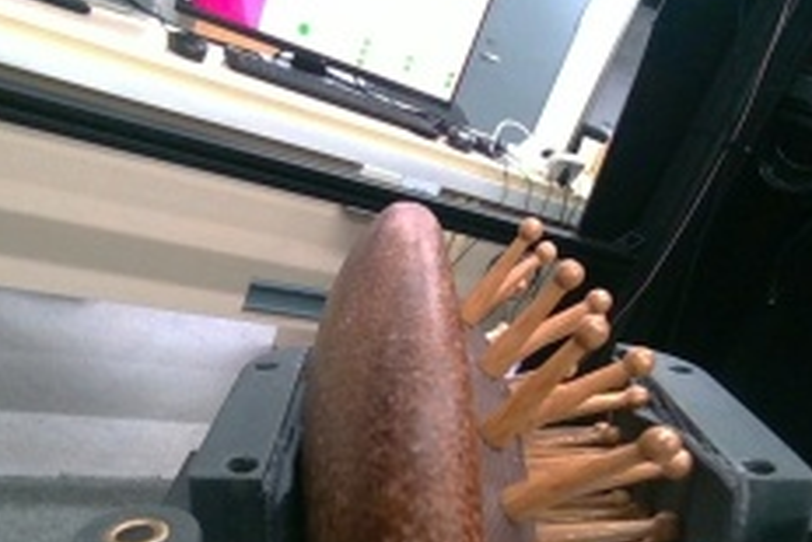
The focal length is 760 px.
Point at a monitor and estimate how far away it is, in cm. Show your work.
Position in the image: (369, 8)
Opposite edges: (215, 24), (481, 24)
Size in the image = 481 − 215 = 266 px
Real size ≈ 55.5 cm
Depth = focal length × real size / size in the image = 760 × 55.5 / 266 = 158.6 cm
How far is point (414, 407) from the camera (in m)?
0.077
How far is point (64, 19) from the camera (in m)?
1.150
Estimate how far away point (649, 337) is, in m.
1.336
